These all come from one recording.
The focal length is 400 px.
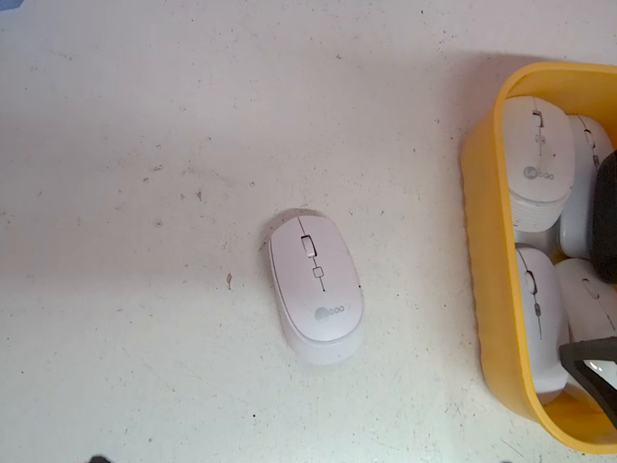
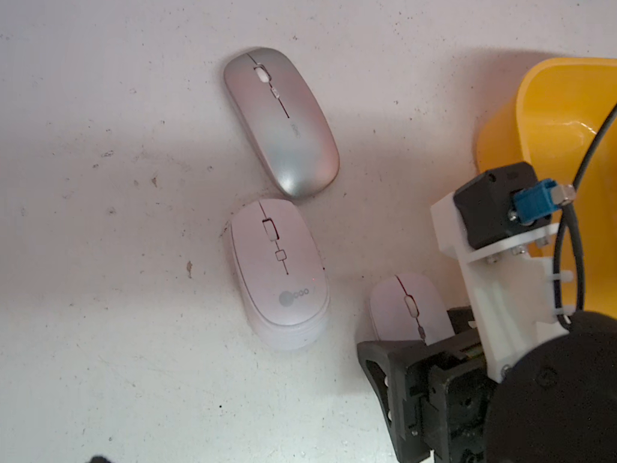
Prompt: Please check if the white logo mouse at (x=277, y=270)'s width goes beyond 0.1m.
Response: nope

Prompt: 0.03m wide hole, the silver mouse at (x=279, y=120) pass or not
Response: nope

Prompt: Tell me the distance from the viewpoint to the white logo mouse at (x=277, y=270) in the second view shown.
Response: ~0.264m

